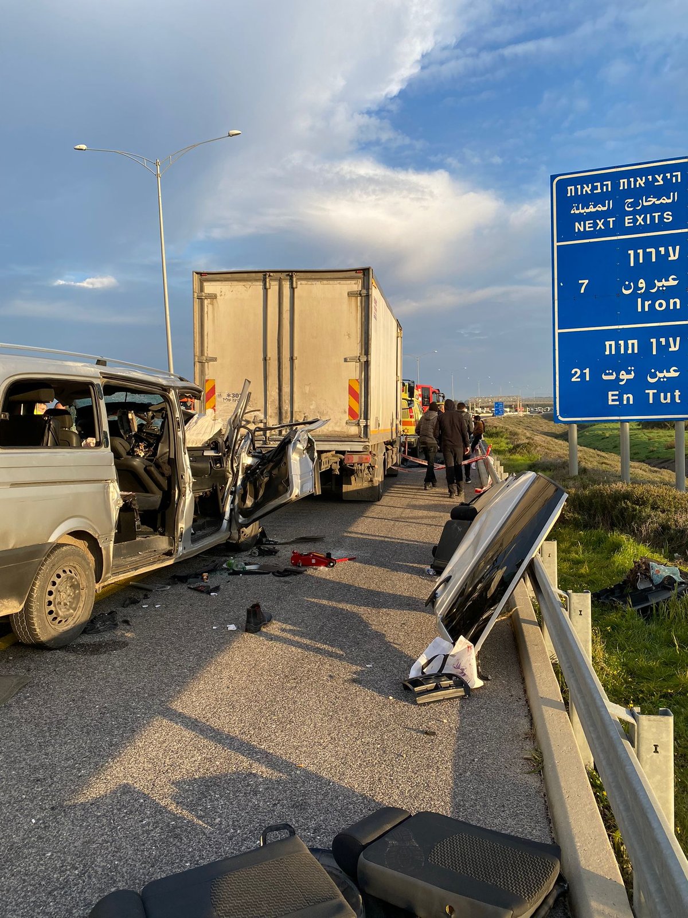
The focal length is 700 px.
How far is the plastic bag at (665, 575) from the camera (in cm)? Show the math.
Edge pixels: (649, 573), (681, 573)
Physical size: about 28.4 cm
Apparent size = 681 - 649 = 32 px
Depth = focal length * physical size / apparent size = 700 * 28.4 / 32 = 621.2 cm
